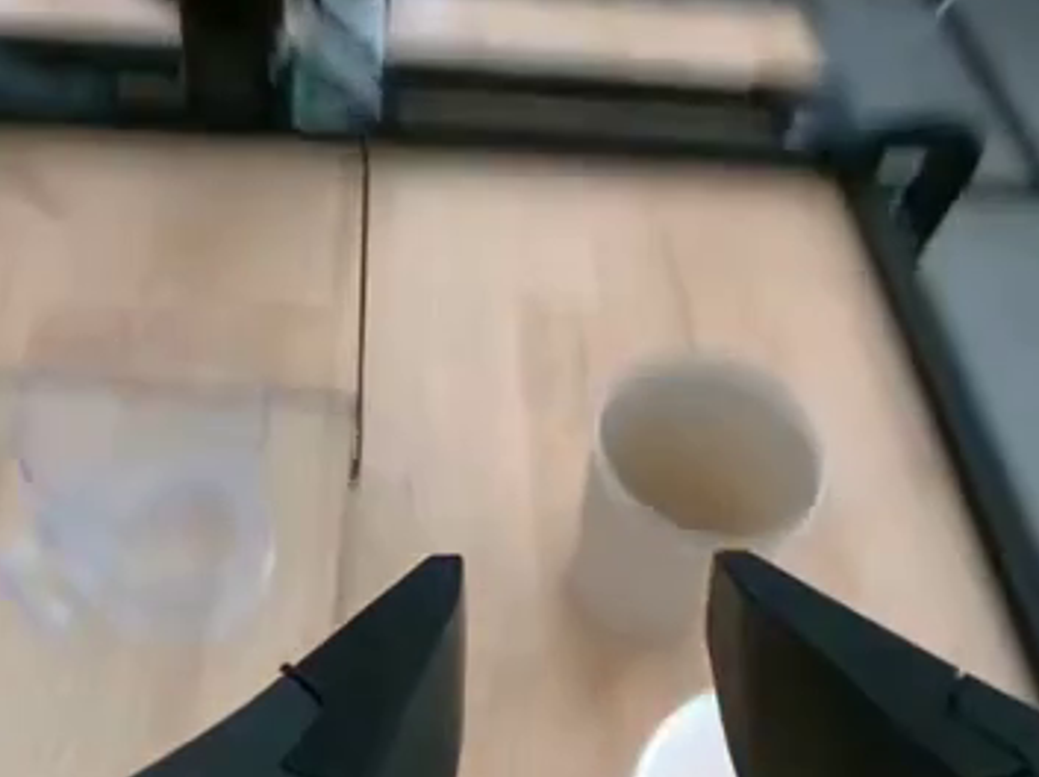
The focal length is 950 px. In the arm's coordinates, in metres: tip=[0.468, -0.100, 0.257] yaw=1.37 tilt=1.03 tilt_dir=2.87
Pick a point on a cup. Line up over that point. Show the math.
Cup: at (707, 454)
Going straight down, the gripper lands: below the image
Gap right in the image ≈ 0.088 m
Gap up in the image ≈ 0.156 m
Image right, in the arm's axes = (cos(yaw), sin(yaw)) = (cos(1.37), sin(1.37)) = (0.199, 0.980)
Image up, in the arm's axes = (-sin(yaw), cos(yaw)) = (-0.980, 0.199)
Move = gap right × image right + gap up × image up = 0.088 × (0.199, 0.980) + 0.156 × (-0.980, 0.199) = (-0.135, 0.117) m
New position = tip + move = (0.468, -0.100) + (-0.135, 0.117) = (0.333, 0.017) m
Distance to move = √((-0.135)² + 0.117²) = 0.179 m
Lined up to begin with (within 0.02 m)? 0.179 ≥ 0.02, so no
